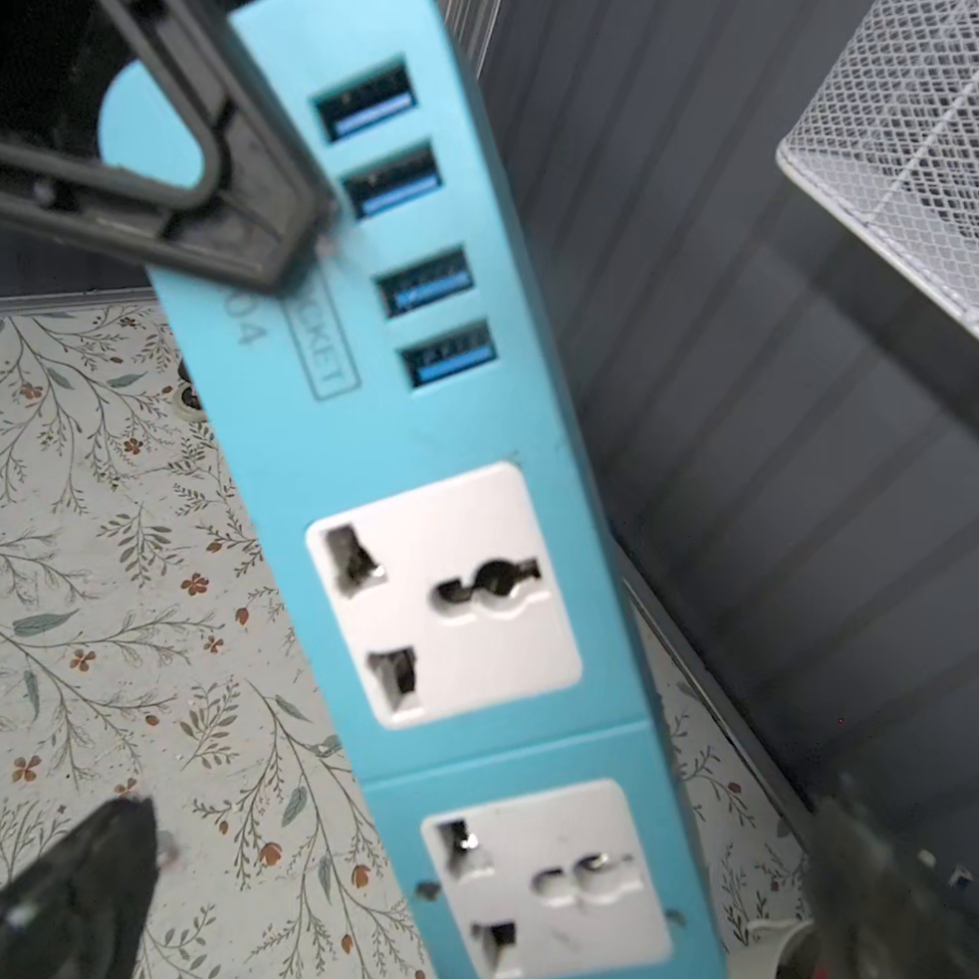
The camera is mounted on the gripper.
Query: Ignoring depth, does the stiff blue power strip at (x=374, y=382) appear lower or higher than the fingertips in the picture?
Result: higher
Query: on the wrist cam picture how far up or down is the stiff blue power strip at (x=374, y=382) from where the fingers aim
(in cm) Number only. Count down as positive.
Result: -5.4
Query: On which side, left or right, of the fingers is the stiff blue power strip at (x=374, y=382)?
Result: left
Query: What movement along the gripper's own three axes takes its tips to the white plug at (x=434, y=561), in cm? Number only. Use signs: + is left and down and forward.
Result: (+0.9, -3.0, +2.0)
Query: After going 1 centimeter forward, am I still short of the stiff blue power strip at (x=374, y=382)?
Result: yes
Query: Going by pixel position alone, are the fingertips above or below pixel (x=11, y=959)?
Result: above
